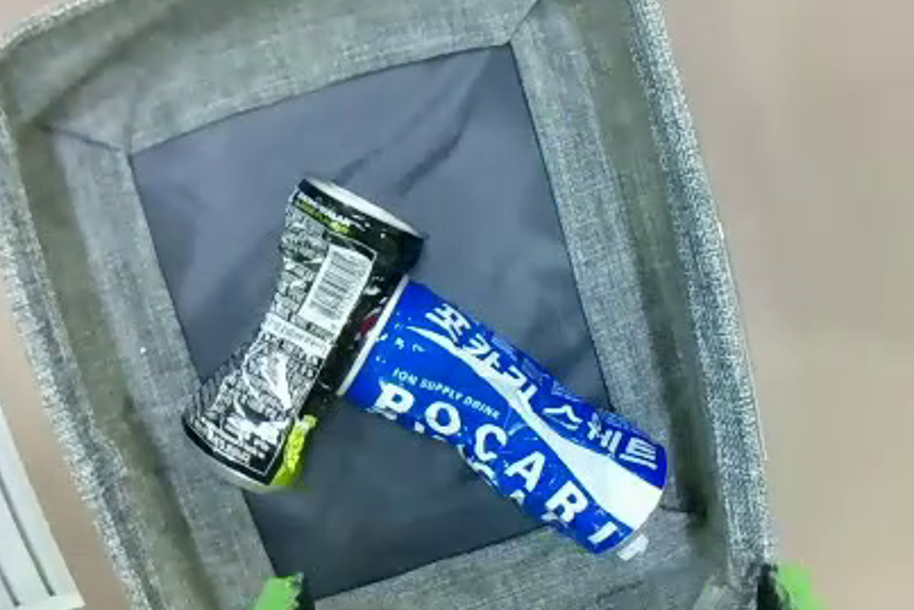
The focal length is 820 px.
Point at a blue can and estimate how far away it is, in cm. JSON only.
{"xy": [434, 373], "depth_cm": 28.9}
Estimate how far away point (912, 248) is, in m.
0.371
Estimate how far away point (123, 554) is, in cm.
24.1
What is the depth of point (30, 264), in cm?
22.9
